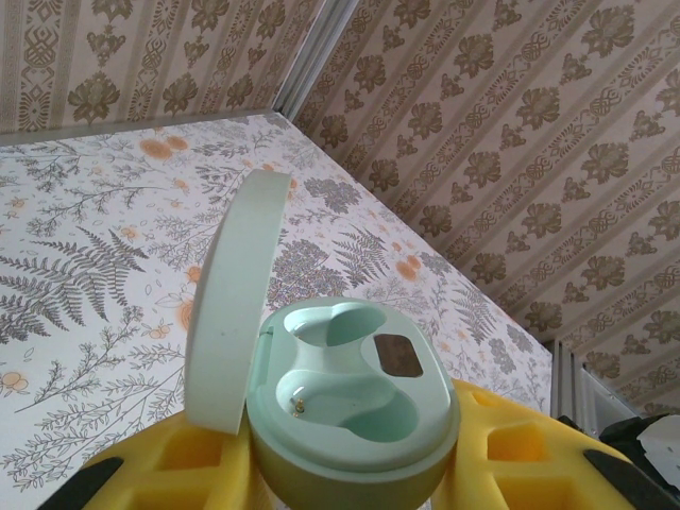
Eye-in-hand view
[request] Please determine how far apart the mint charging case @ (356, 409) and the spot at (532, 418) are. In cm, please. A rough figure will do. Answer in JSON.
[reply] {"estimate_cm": 3}
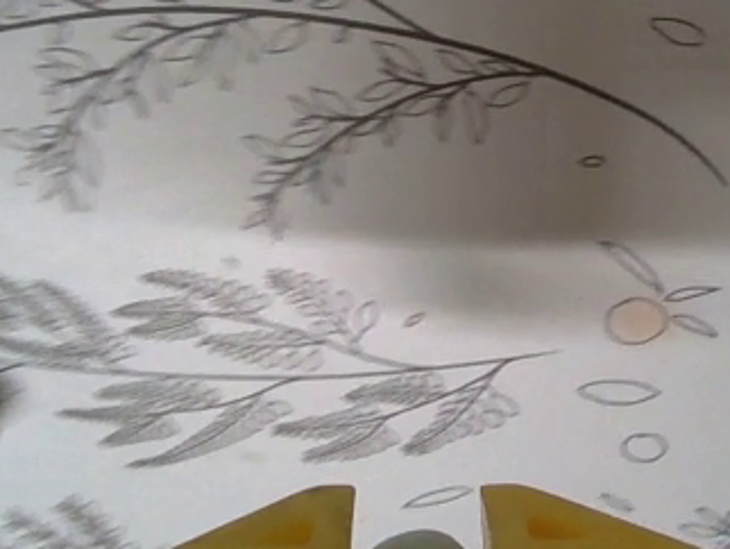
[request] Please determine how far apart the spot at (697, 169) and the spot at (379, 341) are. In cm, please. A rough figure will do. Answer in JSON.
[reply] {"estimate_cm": 5}
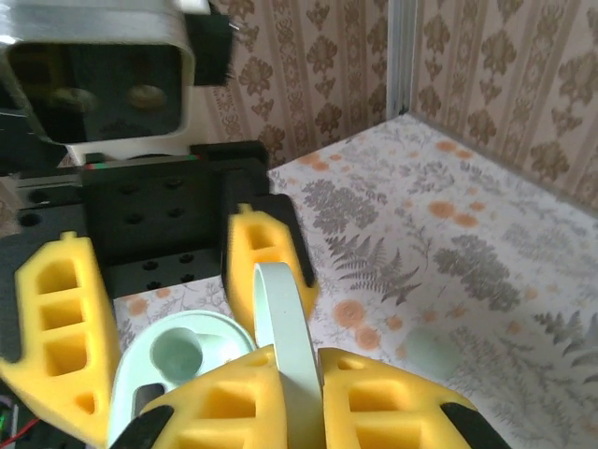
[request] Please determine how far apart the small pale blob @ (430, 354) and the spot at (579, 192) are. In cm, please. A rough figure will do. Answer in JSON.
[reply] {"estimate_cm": 38}
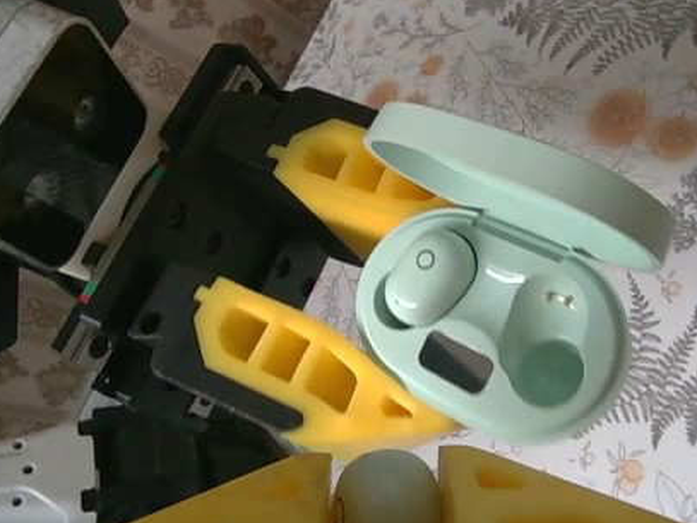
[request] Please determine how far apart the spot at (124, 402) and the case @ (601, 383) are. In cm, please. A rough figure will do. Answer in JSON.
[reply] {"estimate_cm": 12}
